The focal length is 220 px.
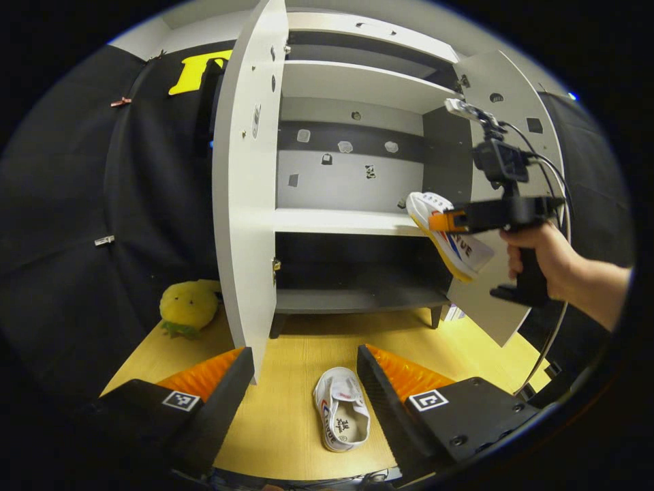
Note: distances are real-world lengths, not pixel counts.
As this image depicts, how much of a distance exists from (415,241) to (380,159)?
335 millimetres

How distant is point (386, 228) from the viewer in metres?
0.411

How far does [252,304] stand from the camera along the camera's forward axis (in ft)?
0.788

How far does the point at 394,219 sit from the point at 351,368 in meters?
0.418

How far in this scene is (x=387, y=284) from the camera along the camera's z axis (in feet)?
1.859

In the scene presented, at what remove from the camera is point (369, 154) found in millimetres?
636

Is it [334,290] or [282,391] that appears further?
[334,290]

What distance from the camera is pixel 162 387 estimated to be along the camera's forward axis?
2.50 inches

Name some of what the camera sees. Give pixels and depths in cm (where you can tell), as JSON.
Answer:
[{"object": "shoe cabinet", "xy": [359, 88], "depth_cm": 46.9}, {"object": "yellow plush toy", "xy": [189, 307], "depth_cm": 44.5}, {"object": "wooden floor", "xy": [284, 422]}]

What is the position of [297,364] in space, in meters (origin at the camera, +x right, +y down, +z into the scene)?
(-0.058, 0.298, 0.411)

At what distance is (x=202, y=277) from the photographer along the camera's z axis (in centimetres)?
77.3

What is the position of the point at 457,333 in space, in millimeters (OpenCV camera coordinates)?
(403, 297, 520)

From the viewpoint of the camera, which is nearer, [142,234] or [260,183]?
[260,183]

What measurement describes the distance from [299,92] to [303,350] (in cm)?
82.4

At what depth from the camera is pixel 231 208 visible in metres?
0.163

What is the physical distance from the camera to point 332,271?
2.050 ft

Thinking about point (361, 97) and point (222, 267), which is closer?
point (222, 267)

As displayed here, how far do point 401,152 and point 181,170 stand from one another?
0.785m
